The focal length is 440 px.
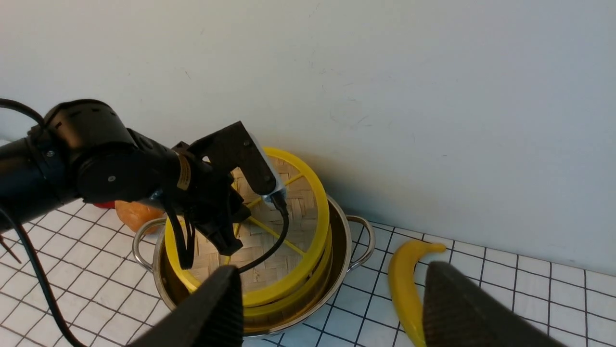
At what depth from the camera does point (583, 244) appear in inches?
24.83

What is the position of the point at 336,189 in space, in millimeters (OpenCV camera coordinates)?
(32, 13, 715)

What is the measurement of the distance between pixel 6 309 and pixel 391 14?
0.67 meters

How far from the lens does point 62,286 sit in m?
0.66

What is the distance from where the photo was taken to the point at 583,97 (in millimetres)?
481

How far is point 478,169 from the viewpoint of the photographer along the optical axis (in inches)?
23.44

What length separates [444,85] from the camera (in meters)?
0.52

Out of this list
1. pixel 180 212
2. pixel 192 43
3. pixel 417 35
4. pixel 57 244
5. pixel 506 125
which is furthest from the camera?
pixel 57 244

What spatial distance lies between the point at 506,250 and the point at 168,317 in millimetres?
690

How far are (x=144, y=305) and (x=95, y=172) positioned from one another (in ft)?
1.22

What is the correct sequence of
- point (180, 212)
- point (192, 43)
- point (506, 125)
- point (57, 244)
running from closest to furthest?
point (180, 212), point (506, 125), point (192, 43), point (57, 244)

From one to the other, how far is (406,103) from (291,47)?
16.2 centimetres

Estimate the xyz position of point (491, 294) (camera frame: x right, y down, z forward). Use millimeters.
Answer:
(252, 164, 636)

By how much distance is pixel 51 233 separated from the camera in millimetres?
735

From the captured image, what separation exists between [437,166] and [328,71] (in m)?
0.20

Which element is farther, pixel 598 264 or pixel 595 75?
pixel 598 264

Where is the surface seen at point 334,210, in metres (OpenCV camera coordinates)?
(0.026, 0.044, 0.659)

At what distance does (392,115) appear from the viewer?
1.897 feet

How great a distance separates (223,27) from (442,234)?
0.46 m

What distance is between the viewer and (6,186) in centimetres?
30.2

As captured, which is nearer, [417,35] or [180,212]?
[180,212]

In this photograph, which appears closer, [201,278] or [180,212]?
[180,212]

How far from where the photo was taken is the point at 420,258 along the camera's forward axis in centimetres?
67.8
